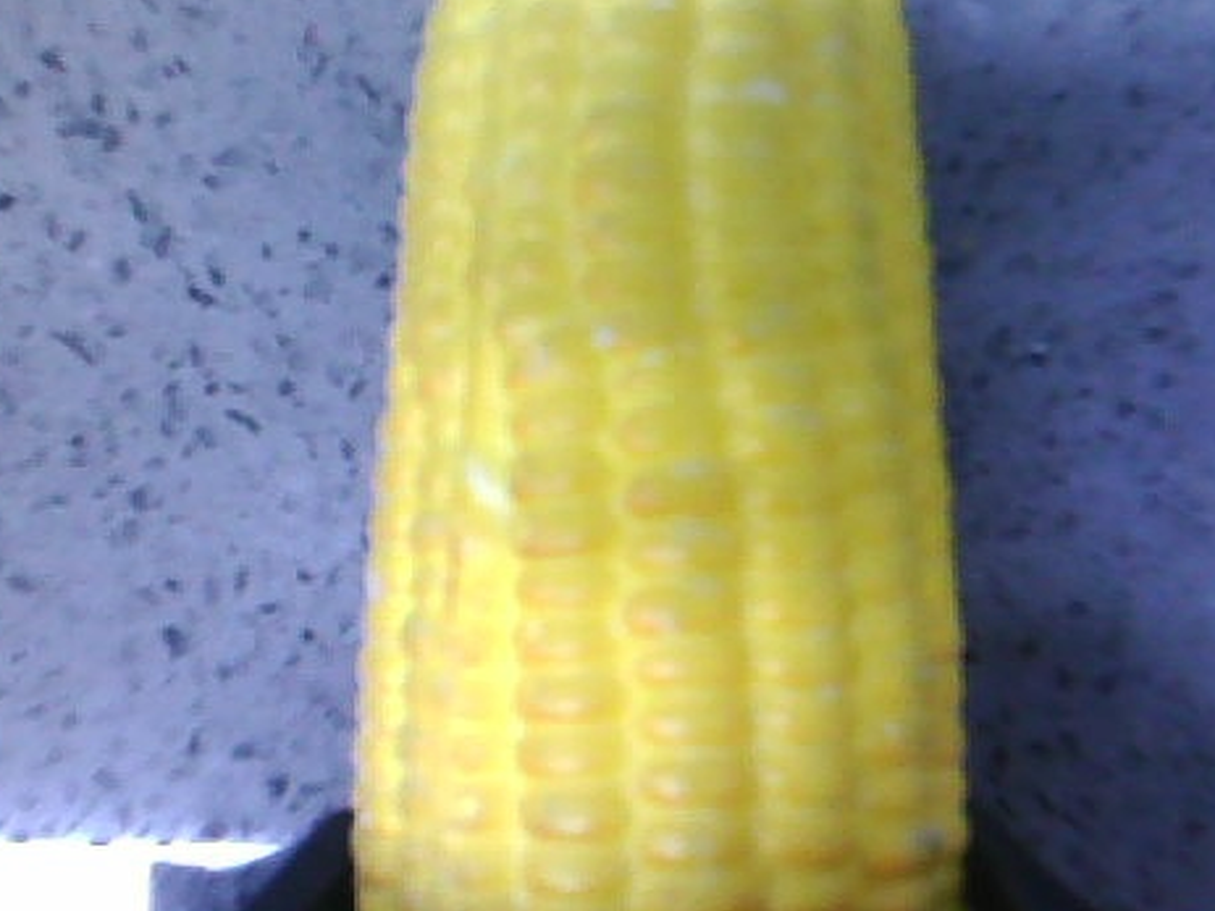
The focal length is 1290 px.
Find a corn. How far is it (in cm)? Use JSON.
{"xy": [659, 833], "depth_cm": 8.2}
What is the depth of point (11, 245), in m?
0.14
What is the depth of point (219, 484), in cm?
14.0
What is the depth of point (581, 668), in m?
0.08
